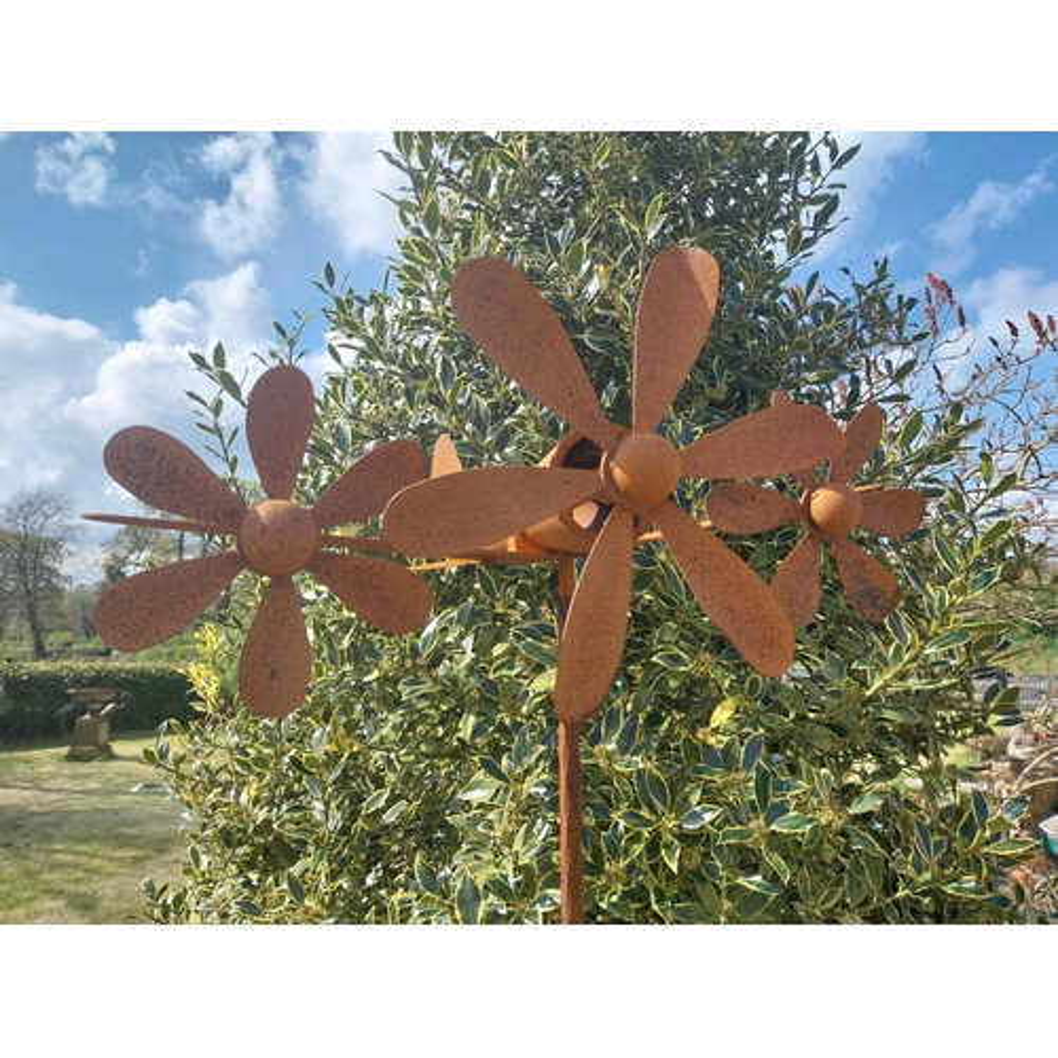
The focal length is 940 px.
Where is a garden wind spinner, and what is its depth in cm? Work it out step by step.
Location: (612, 489)
Endpoints: (580, 921), (657, 261)
Apparent size = √((657 − 580)² + (921 − 261)²) = 664 px
True size ≈ 46.7 cm
Distance from the camera = focal length × true size ÷ apparent size = 940 × 46.7 ÷ 664 = 66.1 cm
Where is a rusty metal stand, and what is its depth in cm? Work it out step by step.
Location: (570, 783)
Endpoints: (566, 559), (574, 923)
Apparent size = √((574 − 566)² + (923 − 559)²) = 364 px
True size ≈ 30.3 cm
Distance from the camera = focal length × true size ÷ apparent size = 940 × 30.3 ÷ 364 = 78.2 cm
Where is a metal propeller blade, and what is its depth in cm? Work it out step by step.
Location: (597, 623)
Endpoints: (572, 722), (625, 508)
Apparent size = √((625 − 572)² + (722 − 508)²) = 220 px
True size ≈ 14.7 cm
Distance from the camera = focal length × true size ÷ apparent size = 940 × 14.7 ÷ 220 = 62.8 cm
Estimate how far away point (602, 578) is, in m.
0.64
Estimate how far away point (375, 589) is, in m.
0.81
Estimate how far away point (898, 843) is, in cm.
109.3
